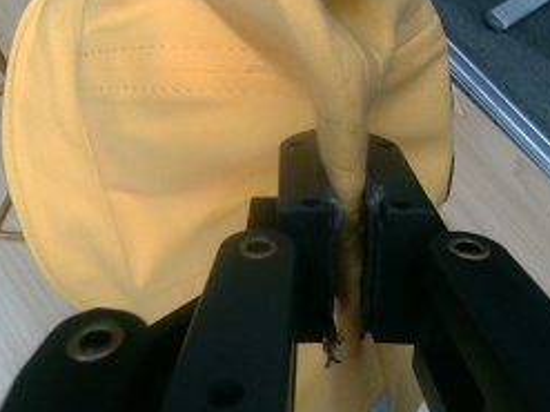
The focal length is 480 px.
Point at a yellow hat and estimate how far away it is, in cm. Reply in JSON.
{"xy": [188, 56], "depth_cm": 13.5}
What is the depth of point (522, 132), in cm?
121.4
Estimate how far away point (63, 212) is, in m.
0.17
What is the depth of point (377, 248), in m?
0.08
